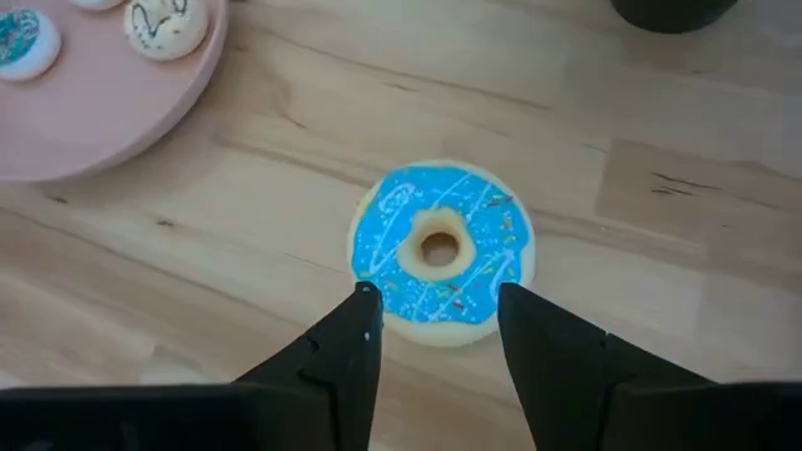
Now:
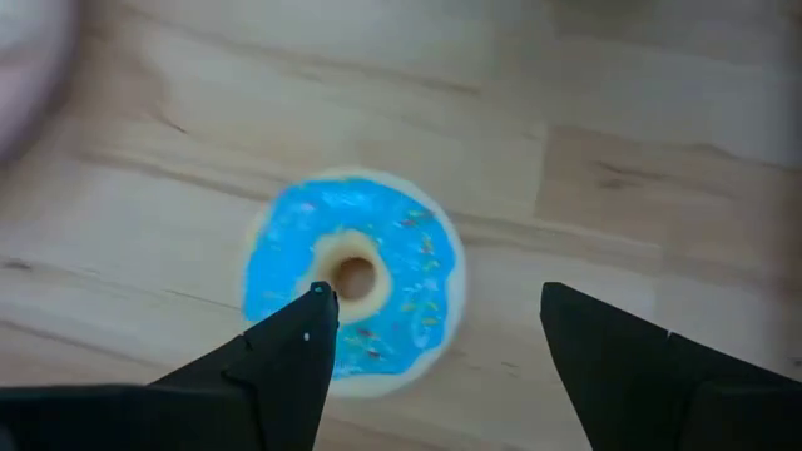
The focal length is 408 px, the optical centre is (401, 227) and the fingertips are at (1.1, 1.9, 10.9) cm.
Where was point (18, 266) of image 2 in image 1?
[166, 224]
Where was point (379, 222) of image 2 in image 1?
[468, 201]
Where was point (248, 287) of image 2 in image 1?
[354, 251]
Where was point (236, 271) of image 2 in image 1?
[344, 237]
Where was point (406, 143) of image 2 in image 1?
[488, 146]
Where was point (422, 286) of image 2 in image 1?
[501, 254]
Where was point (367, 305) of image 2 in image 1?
[452, 267]
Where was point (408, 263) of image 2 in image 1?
[490, 236]
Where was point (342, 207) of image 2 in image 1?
[438, 188]
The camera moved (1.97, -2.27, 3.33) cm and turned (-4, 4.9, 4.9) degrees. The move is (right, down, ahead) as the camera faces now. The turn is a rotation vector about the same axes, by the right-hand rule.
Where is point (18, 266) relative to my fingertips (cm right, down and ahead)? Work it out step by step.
Same point in image 1: (166, 224)
Lens distortion: small
With the camera's turn undone = (166, 224) rotated by (4, -4.9, -4.9) degrees = (116, 217)
Shift in x = 116 − 18 = 98 px
Pixels from centre = 116 − 401 = -285 px
Depth = (focal length × move right − pixels from centre × move ahead) / shift = (408 × 1.97 − (-285) × 3.33) / 98 = (803.76 − (-949.05)) / 98 = 1752.81 / 98 = 17.9 cm
Right of the camera ≈ -17.1 cm
Down from the camera ≈ 1.7 cm
From the fingertips = (right, down, depth) − fingertips = (-17.1, 1.7, 17.9) − (1.1, 1.9, 10.9) = (-18.2, -0.2, 7.0) cm
Between the fingers? no
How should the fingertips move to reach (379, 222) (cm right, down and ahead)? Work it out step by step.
Same point in image 1: (468, 201)
Lens distortion: small
With the camera's turn undone = (468, 201) rotated by (4, -4.9, -4.9) degrees = (429, 169)
Shift in y = 169 − 222 = -53 px
Pixels from centre = 169 − 227 = -58 px
Depth = (focal length × move down − pixels from centre × move ahead) / shift = (408 × (-2.27) − (-58) × 3.33) / (-53) = (-926.16 − (-193.14)) / (-53) = -733.02 / (-53) = 13.8 cm
Right of the camera = (x − centre x) × depth / focal length = (379 − 401) × 13.8 / 408 = -0.7 cm
Down from the camera = (y − centre y) × depth / focal length = (222 − 227) × 13.8 / 408 = -0.2 cm
From the fingertips = (right, down, depth) − fingertips = (-0.7, -0.2, 13.8) − (1.1, 1.9, 10.9) = (-1.8, -2.1, 2.9) cm
Between the fingers? no
